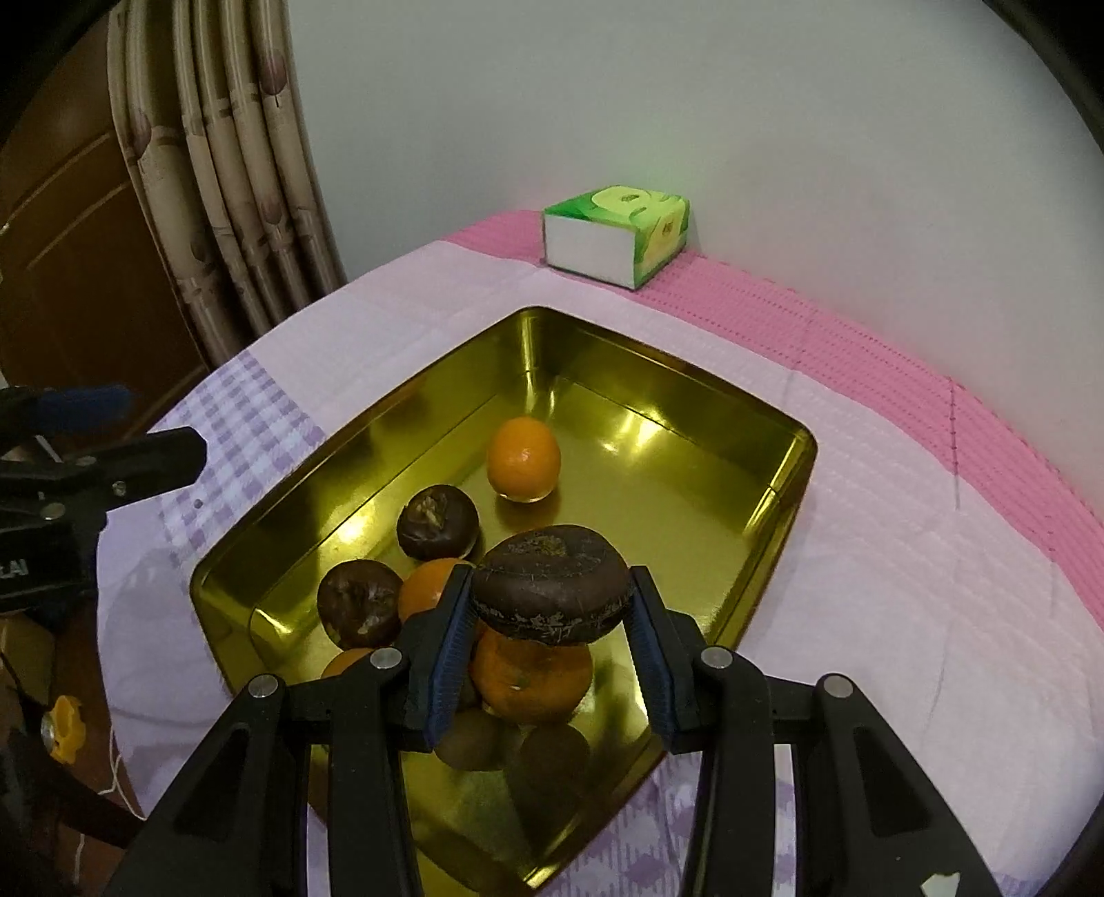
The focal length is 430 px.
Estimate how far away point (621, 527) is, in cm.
19.5
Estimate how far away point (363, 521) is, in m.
0.20
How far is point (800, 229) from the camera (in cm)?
30.4
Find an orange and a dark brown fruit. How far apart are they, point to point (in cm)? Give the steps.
Orange: at (523, 456), depth ≈ 18.5 cm
Dark brown fruit: at (553, 584), depth ≈ 9.7 cm
Difference in the image plane ≈ 3.4 cm
Depth difference = 18.5 - 9.7 = 8.8 cm
Distance = √(difference in the image plane² + depth difference²) = √(3.4² + 8.8²) = 9.4 cm
